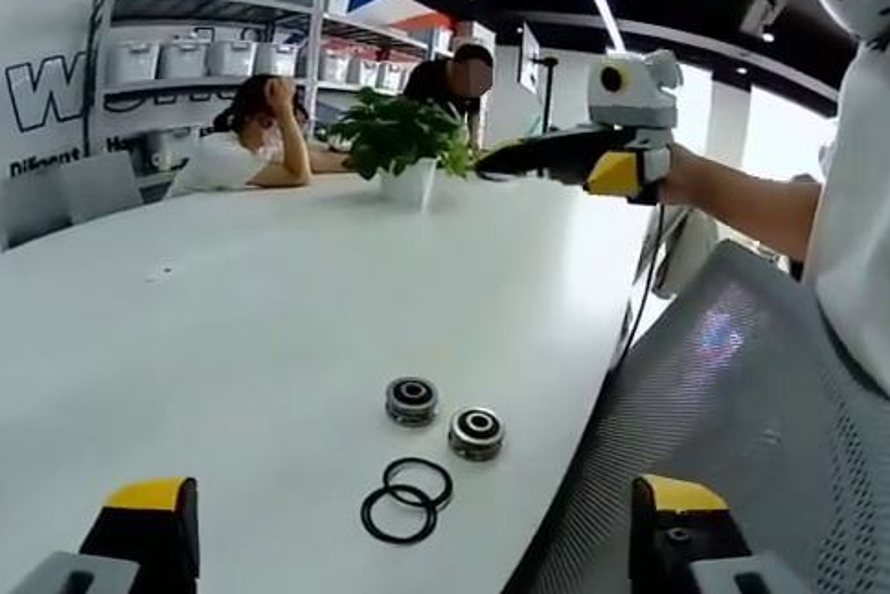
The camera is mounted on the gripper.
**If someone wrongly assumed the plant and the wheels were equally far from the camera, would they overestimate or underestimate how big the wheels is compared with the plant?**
Overestimate

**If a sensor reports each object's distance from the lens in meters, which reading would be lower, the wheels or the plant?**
The wheels

